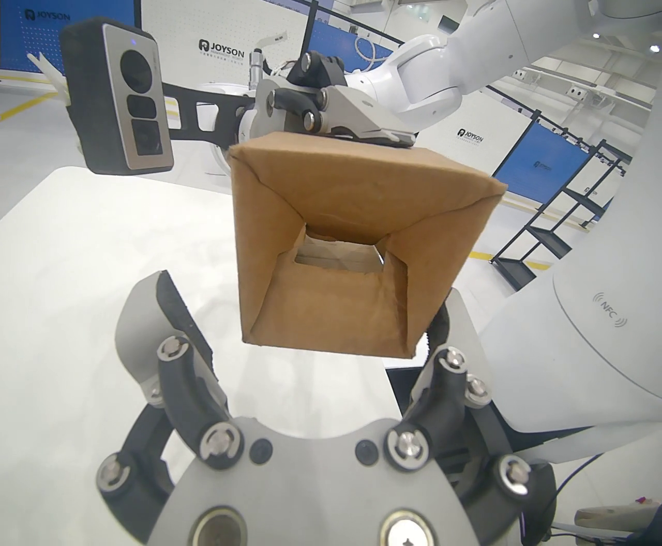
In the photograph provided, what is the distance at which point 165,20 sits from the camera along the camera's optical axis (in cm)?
188.6

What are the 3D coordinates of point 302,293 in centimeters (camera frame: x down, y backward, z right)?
(0.7, -10.5, -0.6)

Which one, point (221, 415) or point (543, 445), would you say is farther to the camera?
point (543, 445)

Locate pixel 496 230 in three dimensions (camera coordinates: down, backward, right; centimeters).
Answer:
(-50.5, -259.7, 194.4)

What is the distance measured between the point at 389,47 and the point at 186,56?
1.920 metres

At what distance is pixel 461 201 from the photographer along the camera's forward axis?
0.071 meters

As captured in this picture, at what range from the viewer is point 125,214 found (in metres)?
0.429

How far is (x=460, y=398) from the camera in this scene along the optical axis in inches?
2.70

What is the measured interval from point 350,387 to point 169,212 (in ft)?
1.469

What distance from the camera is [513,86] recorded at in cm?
387.6

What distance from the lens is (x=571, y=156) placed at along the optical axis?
3.208 m

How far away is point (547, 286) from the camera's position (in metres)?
0.302

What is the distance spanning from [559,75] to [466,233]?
254.85 inches

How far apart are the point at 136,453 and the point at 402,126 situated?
14.7 cm

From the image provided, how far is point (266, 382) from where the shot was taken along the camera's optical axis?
0.311 metres

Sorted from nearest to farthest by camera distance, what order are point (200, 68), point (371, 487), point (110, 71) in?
point (371, 487) → point (110, 71) → point (200, 68)

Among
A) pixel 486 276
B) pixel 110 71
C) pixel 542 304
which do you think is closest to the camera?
pixel 110 71

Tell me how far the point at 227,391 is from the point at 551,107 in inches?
243.28

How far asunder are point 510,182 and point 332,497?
4.643 meters

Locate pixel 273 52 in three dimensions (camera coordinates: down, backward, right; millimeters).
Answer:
(-2051, -2156, -391)

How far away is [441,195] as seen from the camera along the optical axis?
0.071 meters

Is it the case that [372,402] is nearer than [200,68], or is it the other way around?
[372,402]

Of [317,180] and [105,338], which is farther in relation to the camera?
[105,338]
